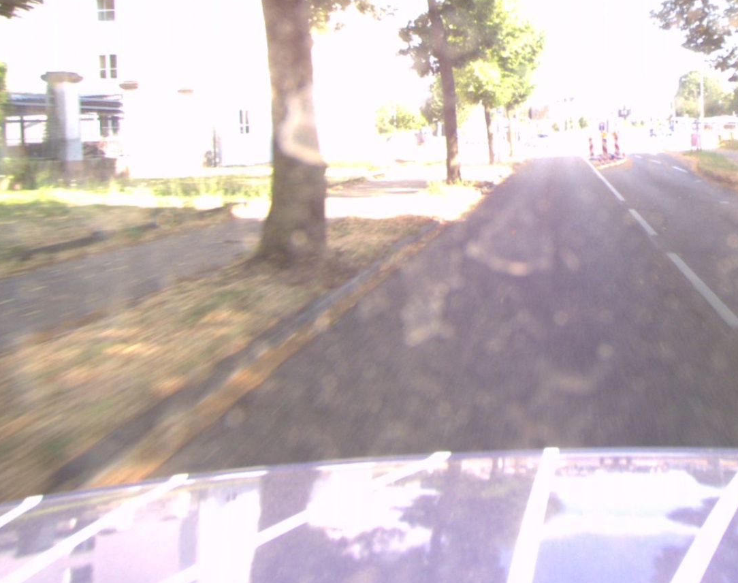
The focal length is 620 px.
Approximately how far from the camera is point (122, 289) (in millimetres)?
7936

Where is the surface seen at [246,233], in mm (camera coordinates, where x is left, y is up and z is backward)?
(1914, 1058, -11787)

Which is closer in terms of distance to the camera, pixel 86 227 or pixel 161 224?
pixel 161 224

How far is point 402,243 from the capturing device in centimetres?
941

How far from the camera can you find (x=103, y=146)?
29.0 meters

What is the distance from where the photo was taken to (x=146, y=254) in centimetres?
1023

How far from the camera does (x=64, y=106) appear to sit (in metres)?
22.0

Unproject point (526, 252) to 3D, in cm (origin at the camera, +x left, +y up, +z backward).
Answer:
(-226, 48, -873)

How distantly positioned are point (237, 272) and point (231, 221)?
15.7 feet

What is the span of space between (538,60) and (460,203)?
25355 mm

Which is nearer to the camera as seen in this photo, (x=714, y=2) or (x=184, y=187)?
(x=714, y=2)

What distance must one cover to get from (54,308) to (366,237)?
14.0 feet

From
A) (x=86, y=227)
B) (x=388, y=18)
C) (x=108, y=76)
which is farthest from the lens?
(x=108, y=76)

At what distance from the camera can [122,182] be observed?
80.6 feet

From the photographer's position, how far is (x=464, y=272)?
25.8 feet

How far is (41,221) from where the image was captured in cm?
1438

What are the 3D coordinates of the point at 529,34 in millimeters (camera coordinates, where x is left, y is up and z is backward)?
(-6732, 10790, -24566)

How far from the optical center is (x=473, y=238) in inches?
403

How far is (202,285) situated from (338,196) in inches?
390

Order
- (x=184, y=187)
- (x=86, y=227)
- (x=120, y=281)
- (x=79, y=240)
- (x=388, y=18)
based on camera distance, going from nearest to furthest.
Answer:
(x=120, y=281) < (x=79, y=240) < (x=86, y=227) < (x=388, y=18) < (x=184, y=187)

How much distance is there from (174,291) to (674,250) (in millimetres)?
6041

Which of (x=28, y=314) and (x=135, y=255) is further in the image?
(x=135, y=255)

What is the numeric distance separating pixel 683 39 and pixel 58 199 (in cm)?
1653
